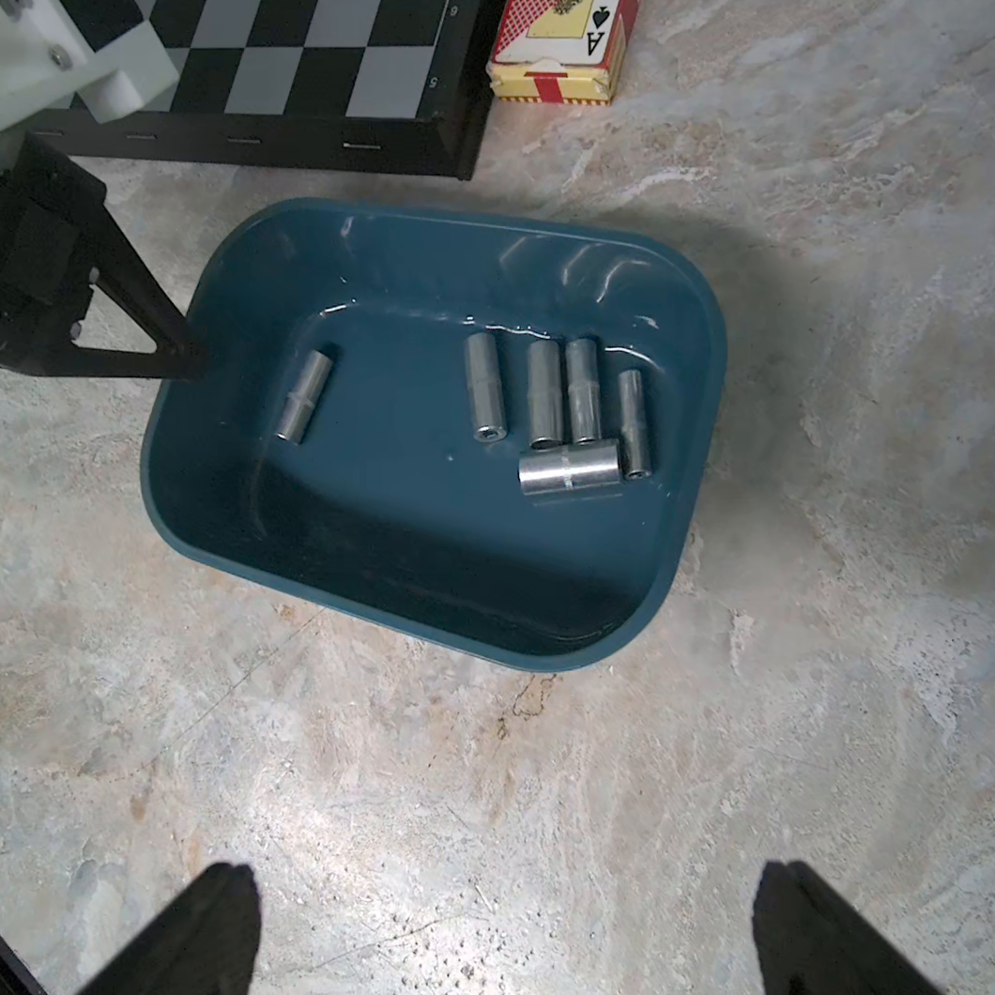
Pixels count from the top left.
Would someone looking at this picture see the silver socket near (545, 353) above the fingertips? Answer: yes
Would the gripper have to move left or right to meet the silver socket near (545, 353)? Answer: right
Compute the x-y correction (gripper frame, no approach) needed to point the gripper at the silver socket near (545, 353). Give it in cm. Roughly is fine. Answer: right 2, then up 3
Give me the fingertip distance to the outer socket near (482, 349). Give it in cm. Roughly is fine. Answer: 25
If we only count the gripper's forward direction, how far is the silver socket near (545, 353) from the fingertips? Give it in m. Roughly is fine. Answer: 0.24
